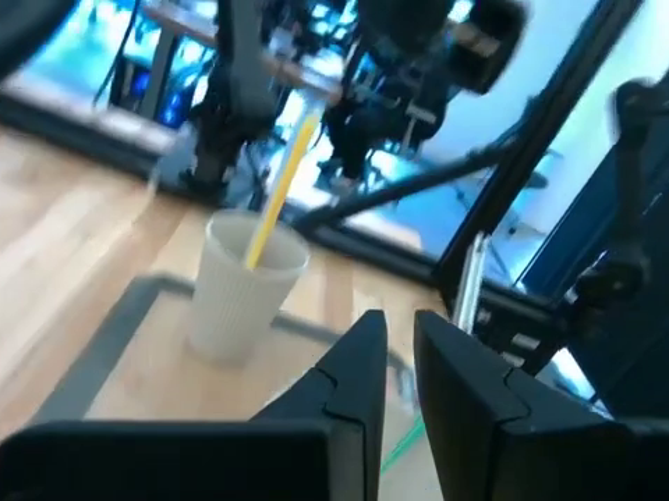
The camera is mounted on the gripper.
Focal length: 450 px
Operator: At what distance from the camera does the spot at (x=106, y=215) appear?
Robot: 20.2 in
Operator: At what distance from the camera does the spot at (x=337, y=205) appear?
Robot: 24.2 in
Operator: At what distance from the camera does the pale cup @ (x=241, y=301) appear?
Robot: 14.1 in
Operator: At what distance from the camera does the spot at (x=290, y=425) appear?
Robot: 1.4 in
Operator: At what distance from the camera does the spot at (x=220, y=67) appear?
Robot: 21.4 in
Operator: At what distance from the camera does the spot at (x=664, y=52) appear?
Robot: 91.3 in
